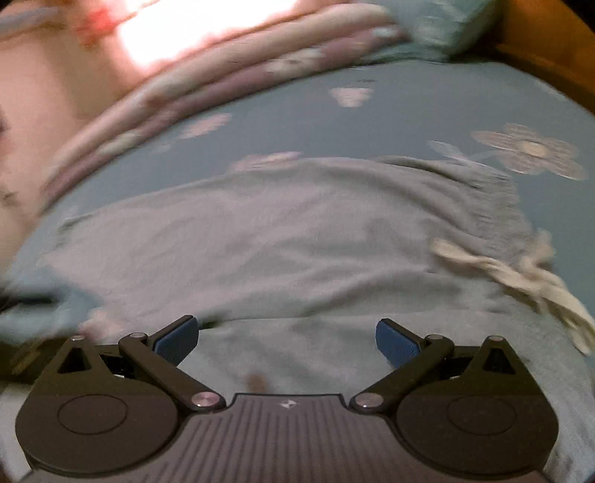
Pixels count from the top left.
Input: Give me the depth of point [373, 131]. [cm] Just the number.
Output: 35.2
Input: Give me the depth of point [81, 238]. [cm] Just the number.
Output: 46.5
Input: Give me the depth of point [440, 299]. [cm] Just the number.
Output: 15.7
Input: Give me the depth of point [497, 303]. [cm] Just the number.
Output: 13.6
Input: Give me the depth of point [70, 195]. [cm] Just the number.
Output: 86.8
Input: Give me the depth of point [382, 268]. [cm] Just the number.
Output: 18.9
